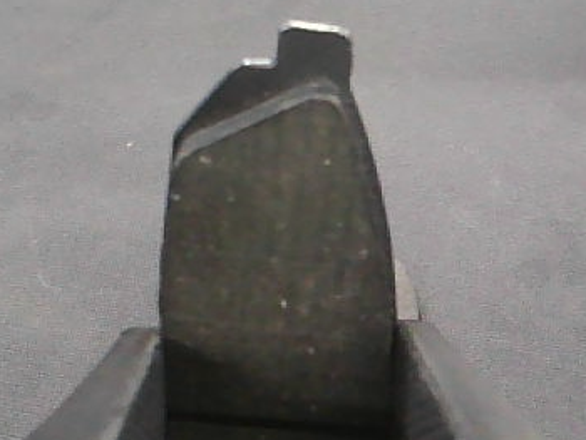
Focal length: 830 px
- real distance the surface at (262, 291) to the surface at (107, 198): 0.470m.
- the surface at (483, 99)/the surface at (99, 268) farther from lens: The surface at (483, 99).
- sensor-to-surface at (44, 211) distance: 0.563m.
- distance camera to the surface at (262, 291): 0.117m.
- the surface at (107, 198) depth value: 0.569m.
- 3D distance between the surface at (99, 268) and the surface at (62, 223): 0.059m.
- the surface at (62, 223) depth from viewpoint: 0.552m.
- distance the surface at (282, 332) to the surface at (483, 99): 0.550m.
